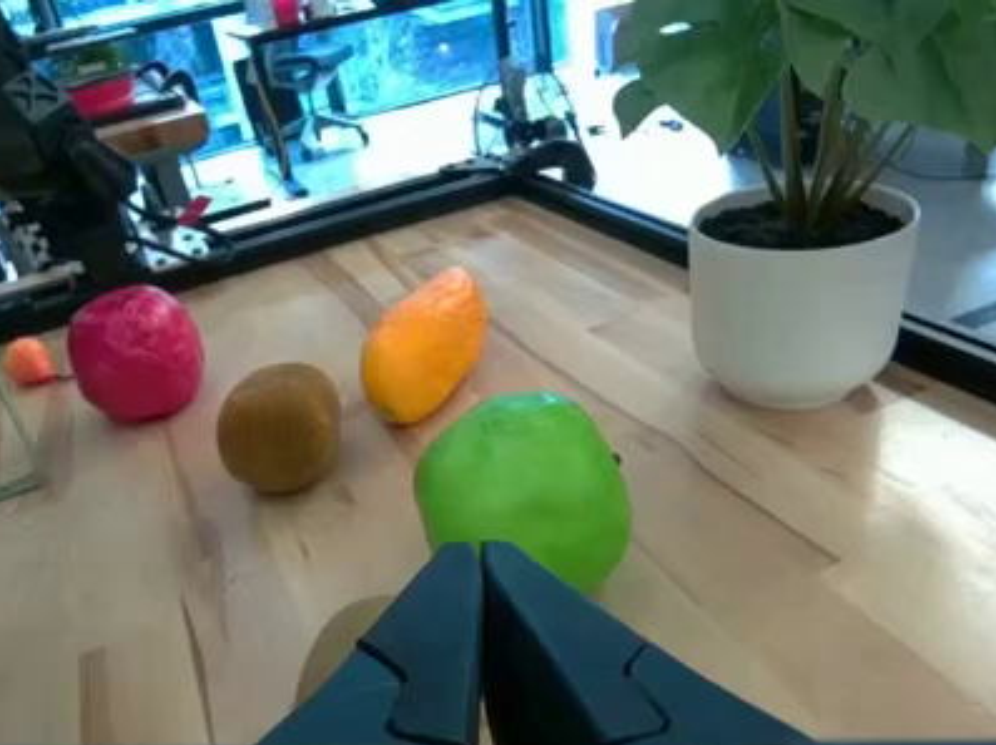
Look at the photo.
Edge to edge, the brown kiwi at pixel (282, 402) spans 5.6 cm.
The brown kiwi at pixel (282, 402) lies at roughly 37.7 cm from the camera.
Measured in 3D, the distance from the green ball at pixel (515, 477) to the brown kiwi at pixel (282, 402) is 14.8 cm.
